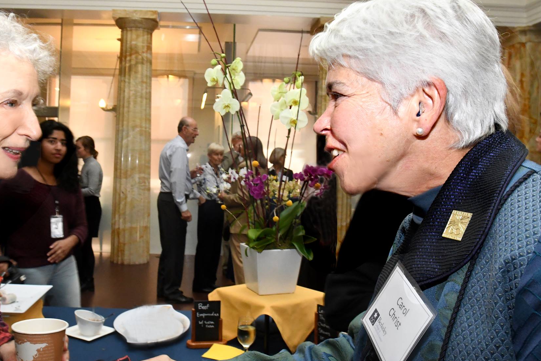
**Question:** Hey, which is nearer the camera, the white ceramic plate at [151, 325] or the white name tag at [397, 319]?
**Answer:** the white name tag

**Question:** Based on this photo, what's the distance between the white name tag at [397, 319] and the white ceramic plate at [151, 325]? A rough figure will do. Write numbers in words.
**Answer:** sixty centimetres

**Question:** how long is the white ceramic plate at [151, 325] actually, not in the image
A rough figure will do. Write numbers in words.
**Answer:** fifteen centimetres

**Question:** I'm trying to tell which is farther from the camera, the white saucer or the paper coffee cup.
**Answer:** the white saucer

